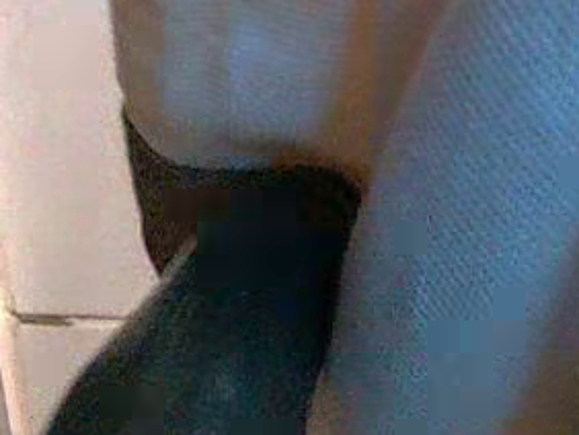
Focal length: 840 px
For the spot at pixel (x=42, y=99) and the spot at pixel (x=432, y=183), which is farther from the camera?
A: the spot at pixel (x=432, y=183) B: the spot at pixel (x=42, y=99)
B
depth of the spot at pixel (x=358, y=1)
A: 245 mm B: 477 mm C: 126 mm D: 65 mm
D
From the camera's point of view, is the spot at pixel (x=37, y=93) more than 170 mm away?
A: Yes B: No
A
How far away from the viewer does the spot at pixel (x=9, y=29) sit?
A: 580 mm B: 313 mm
B
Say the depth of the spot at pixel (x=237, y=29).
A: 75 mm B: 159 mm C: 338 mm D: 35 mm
A
